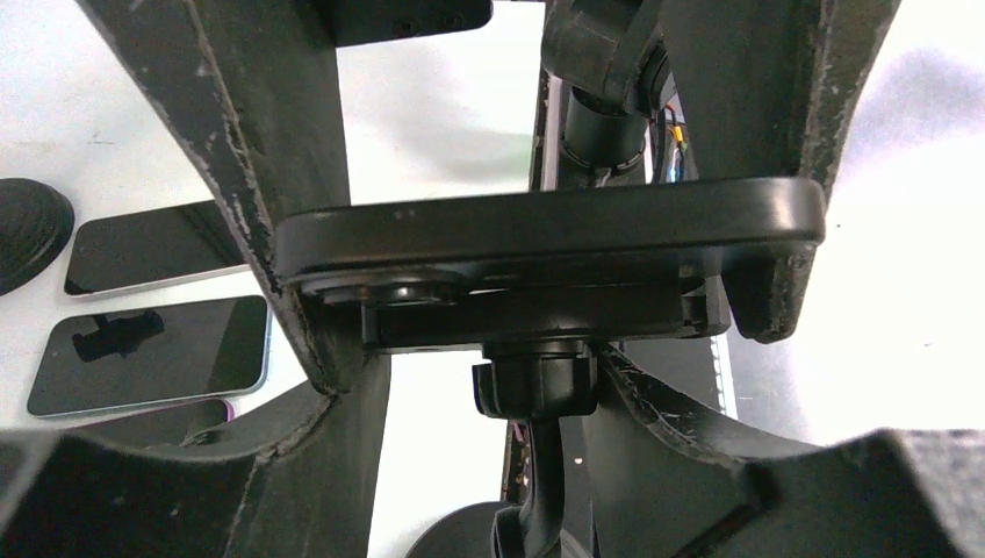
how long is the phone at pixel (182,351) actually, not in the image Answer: Roughly 14.8 cm.
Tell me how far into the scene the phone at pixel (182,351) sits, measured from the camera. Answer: Roughly 33.1 cm.
